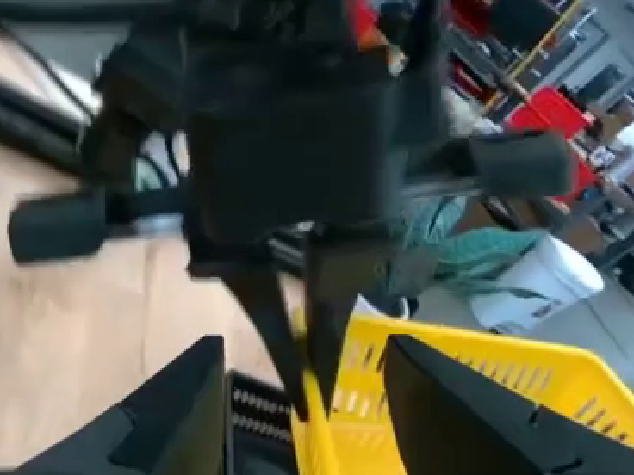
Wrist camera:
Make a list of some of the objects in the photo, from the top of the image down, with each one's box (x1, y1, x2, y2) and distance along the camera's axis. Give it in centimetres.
1. green plastic bag: [388, 198, 546, 298]; 53.8 cm
2. white bucket: [470, 234, 605, 336]; 290.9 cm

